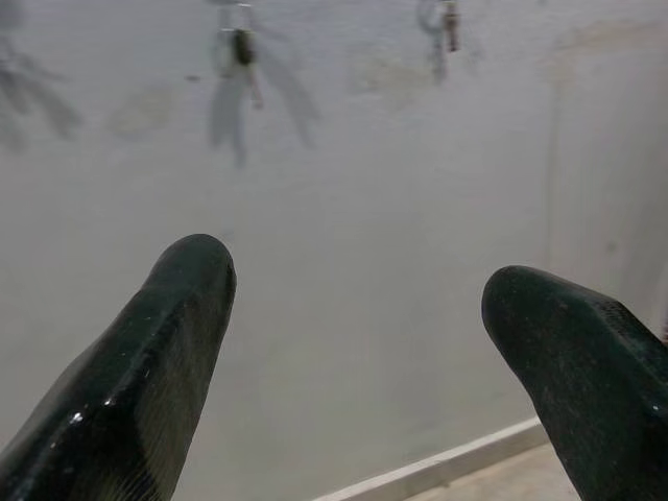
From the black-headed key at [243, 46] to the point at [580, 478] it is 47 centimetres.
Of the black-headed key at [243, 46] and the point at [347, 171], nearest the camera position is the black-headed key at [243, 46].
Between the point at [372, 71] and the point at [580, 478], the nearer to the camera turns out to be the point at [580, 478].
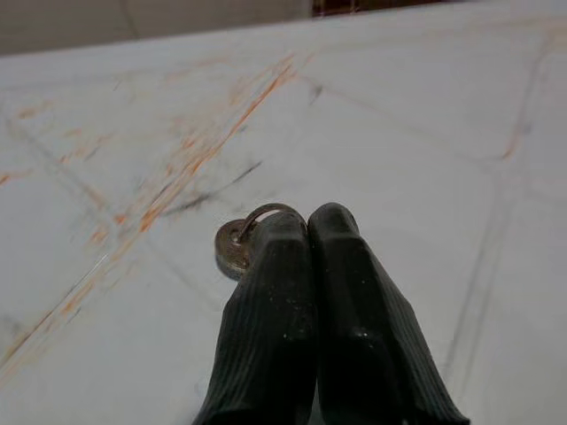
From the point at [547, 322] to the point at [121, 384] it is 12 centimetres.
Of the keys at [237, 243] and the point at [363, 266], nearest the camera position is the point at [363, 266].
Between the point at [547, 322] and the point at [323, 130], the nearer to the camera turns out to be the point at [547, 322].
